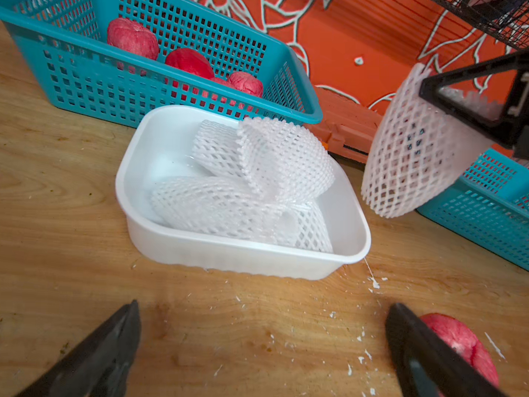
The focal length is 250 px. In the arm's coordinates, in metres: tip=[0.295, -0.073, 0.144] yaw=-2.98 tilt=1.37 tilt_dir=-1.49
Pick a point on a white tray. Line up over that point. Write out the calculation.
White tray: pixel (251, 255)
Spot straight below the gripper: (194, 395)
Offset right in the picture ≈ 0.020 m
Offset up in the picture ≈ 0.077 m
Picture right, in the arm's axes = (cos(yaw), sin(yaw)) = (cos(-2.98), sin(-2.98)) = (-0.987, -0.161)
Picture up, in the arm's axes = (-sin(yaw), cos(yaw)) = (0.161, -0.987)
Move = offset right * picture right + offset up * picture up = 0.020 * (-0.987, -0.161) + 0.077 * (0.161, -0.987) = (-0.007, -0.079) m
Target = tip + move = (0.295, -0.073) + (-0.007, -0.079) = (0.288, -0.152) m
Distance to move = sqrt((-0.007)^2 + (-0.079)^2) = 0.079 m
Lined up to begin with (within 0.02 m)? 0.079 >= 0.02, so no
